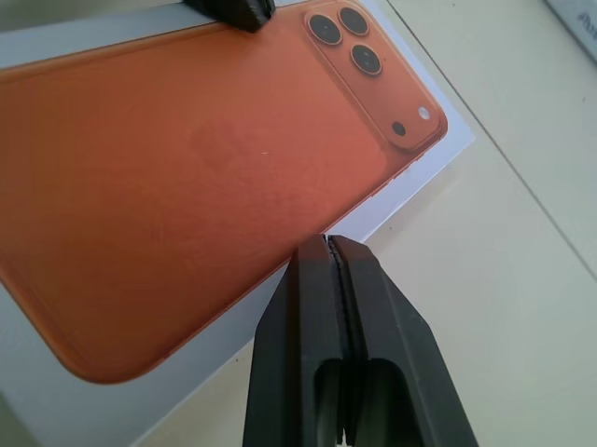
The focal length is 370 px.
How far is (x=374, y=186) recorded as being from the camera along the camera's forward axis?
0.404 feet

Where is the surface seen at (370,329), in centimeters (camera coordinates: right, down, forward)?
(1.3, 1.8, 6.2)

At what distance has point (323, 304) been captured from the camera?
6.6 centimetres

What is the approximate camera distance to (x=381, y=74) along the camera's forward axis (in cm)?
14.3

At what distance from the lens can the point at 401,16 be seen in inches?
8.93

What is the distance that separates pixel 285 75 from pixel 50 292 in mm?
91

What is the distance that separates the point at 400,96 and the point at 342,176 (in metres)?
0.05

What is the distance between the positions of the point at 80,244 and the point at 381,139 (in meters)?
0.10

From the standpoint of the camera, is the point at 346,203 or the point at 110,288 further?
the point at 346,203

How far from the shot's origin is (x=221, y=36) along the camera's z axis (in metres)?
0.12

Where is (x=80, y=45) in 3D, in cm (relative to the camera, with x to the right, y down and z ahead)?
(-5.6, -4.7, 9.5)

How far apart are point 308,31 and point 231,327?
108mm

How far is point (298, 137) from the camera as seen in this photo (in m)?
0.12

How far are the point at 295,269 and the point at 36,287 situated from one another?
5.3 centimetres

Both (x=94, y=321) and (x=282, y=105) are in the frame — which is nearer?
(x=94, y=321)

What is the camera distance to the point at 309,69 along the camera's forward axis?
126 millimetres

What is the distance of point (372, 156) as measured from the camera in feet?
0.41

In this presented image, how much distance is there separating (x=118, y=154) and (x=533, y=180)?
23.1 cm

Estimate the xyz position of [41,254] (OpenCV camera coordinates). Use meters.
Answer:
(-0.053, 0.007, 0.076)

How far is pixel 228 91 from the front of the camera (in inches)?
4.30
